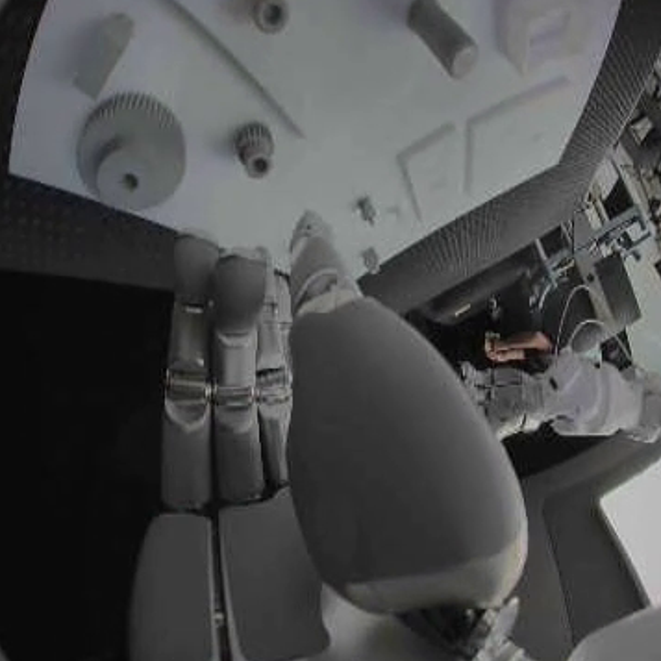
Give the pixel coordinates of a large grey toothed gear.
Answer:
(132,149)

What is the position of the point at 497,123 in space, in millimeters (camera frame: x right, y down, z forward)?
(141, -144, 156)

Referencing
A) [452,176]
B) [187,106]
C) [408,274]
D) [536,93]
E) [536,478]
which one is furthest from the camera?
[536,478]

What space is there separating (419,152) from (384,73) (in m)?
0.083

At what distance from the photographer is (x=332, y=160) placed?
16.3 centimetres

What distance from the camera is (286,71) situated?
91 millimetres

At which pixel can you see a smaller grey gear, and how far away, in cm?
[254, 149], 11.7 cm

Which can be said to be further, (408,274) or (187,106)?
(408,274)

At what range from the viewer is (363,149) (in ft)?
0.525

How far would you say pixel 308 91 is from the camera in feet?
0.346

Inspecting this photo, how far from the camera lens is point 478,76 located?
4.56 inches

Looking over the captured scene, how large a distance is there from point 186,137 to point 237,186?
0.049 m

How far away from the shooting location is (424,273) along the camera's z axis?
49.4 centimetres

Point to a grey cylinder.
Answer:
[441,34]

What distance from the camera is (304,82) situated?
100 mm

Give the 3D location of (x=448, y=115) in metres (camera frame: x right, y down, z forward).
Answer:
(0.085, -0.127, 0.145)

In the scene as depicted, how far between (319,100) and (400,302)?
552 millimetres

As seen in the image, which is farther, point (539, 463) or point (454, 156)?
point (539, 463)

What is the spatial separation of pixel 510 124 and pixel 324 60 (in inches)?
7.22

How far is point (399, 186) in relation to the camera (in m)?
0.213

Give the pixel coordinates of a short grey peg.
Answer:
(269, 12)

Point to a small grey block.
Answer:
(100, 52)
